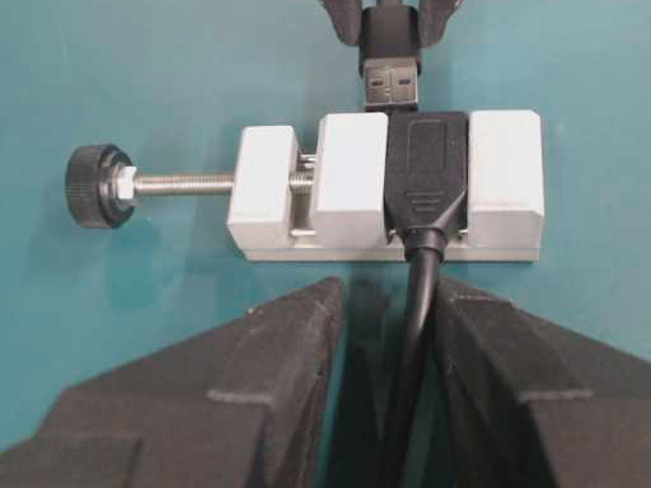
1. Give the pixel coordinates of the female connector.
[426, 172]
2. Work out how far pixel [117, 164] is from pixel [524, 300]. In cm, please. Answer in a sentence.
The distance separating pixel [117, 164] and pixel [524, 300] is roughly 9.7 cm.
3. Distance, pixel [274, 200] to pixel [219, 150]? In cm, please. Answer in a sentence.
The direct distance between pixel [274, 200] and pixel [219, 150] works out to 4.2 cm.
